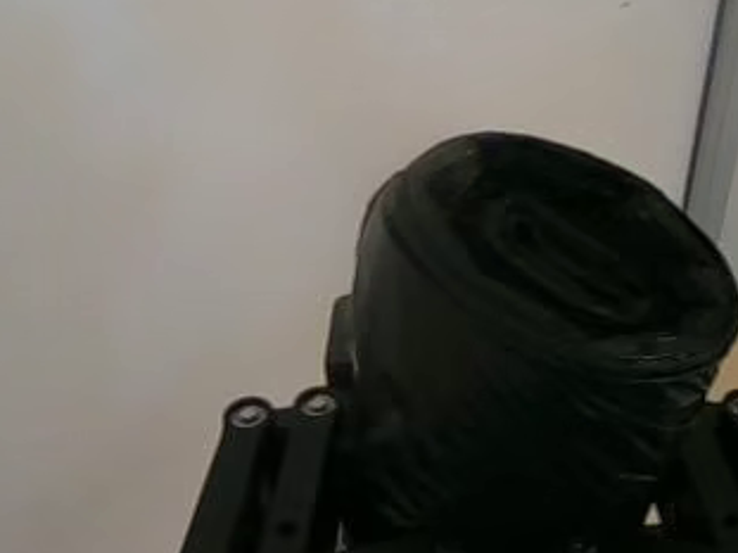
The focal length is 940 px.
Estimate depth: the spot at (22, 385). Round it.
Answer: 26 cm
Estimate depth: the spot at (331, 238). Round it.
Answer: 37 cm
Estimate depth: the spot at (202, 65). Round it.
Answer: 27 cm
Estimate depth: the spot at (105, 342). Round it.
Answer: 28 cm
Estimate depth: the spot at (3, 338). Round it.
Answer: 25 cm
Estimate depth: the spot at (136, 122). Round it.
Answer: 26 cm
